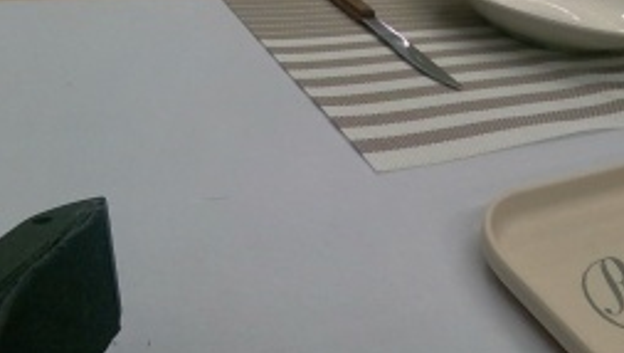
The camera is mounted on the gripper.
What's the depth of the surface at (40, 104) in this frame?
It's roughly 26.1 centimetres from the lens.
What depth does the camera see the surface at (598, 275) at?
About 19.5 centimetres from the camera.
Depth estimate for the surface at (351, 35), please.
37.1 centimetres from the camera.
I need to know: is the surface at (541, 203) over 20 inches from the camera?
no
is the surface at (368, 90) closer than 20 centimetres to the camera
no
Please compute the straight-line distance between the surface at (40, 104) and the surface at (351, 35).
Around 20.2 centimetres, point to point.
